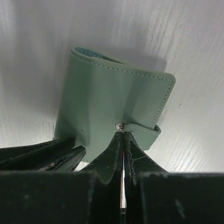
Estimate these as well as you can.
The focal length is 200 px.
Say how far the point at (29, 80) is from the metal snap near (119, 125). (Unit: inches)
roughly 3.1 in
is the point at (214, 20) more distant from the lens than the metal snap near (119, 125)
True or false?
false
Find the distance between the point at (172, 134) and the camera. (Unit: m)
The point at (172, 134) sits about 0.186 m away.
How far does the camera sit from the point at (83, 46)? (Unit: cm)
Looks like 14.4 cm.
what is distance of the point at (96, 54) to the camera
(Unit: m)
Around 0.144 m.
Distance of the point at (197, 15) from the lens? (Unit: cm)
It's roughly 12.9 cm from the lens.
